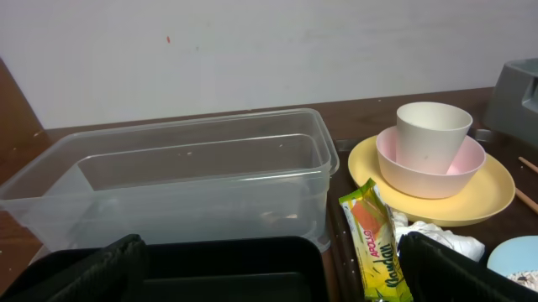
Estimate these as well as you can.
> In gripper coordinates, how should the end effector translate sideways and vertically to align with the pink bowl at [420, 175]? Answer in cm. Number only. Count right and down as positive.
16.0, 7.9
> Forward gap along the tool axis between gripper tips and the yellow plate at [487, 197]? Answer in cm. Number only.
17.9
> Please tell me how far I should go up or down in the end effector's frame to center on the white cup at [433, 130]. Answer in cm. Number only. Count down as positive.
3.2
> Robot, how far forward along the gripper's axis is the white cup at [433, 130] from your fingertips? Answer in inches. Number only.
7.6
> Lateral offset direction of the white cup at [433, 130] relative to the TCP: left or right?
right
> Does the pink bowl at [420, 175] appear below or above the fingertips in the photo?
above
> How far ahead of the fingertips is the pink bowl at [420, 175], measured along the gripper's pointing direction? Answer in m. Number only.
0.179
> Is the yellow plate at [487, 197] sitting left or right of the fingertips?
right
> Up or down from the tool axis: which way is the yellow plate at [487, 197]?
down
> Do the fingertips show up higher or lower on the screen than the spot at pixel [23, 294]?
higher
